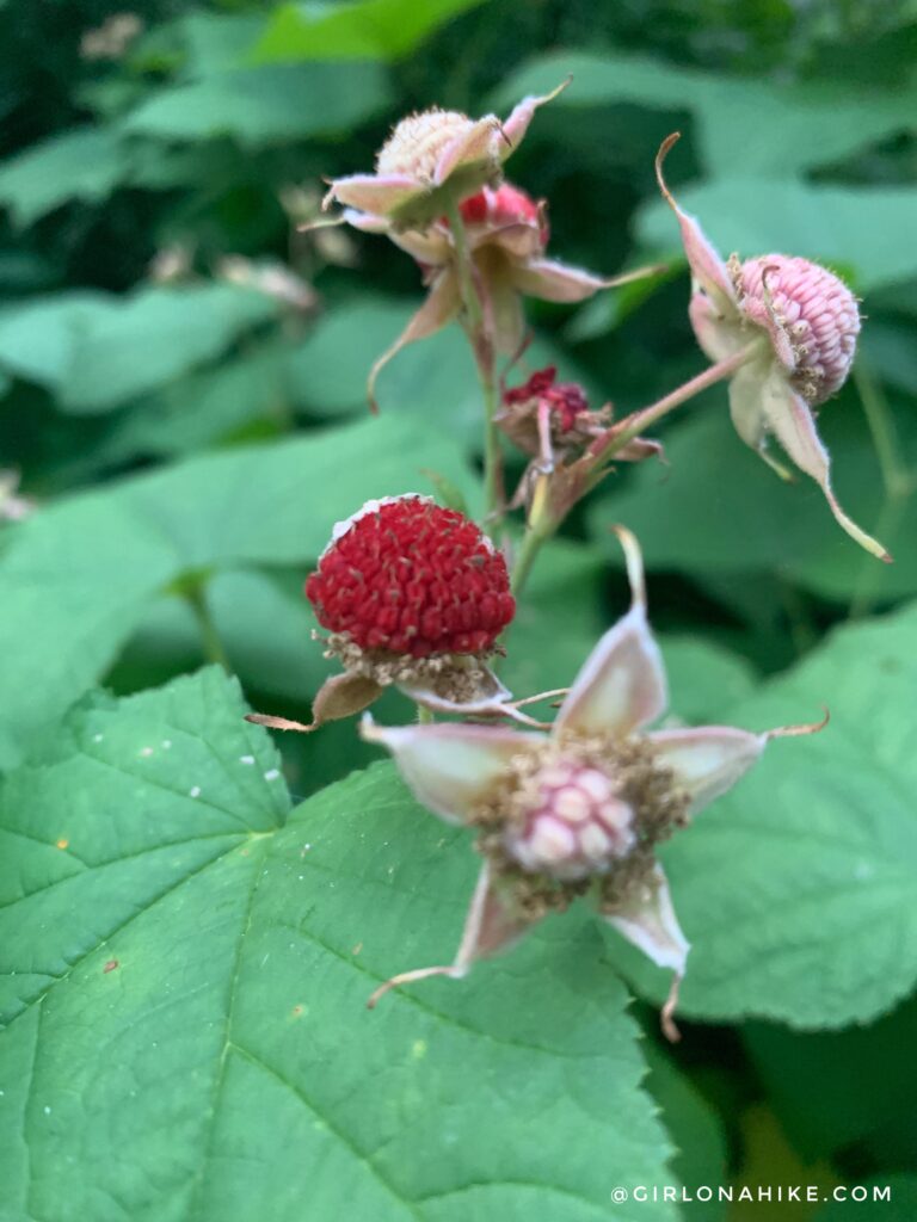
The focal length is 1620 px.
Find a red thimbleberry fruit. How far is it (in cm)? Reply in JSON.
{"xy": [413, 580], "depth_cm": 12.1}
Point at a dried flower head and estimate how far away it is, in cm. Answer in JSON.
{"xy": [576, 797], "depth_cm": 10.9}
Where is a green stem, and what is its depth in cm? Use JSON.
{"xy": [480, 363], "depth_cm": 14.3}
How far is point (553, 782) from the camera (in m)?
0.11
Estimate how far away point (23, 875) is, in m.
0.14
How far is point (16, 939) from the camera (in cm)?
13.0
